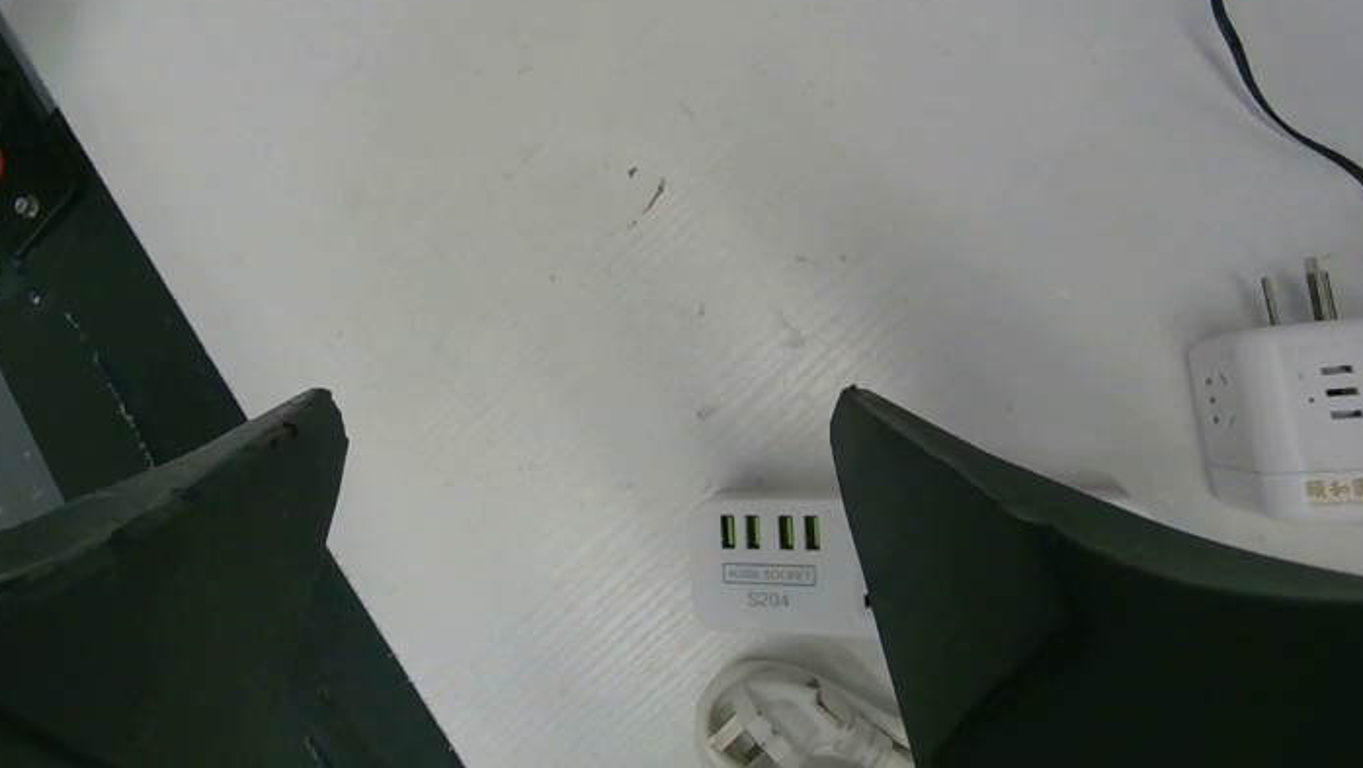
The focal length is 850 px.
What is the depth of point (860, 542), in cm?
13.7
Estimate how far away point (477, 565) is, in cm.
38.3
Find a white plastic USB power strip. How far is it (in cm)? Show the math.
Location: (770, 544)
Edge pixels: (783, 495), (783, 632)
Apparent size = 632 - 495 = 137 px
Physical size ≈ 4.9 cm
Distance from the camera = focal length · physical size / apparent size = 850 · 4.9 / 137 = 30.4 cm
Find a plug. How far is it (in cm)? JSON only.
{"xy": [1311, 385], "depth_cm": 24.1}
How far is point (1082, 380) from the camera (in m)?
0.310
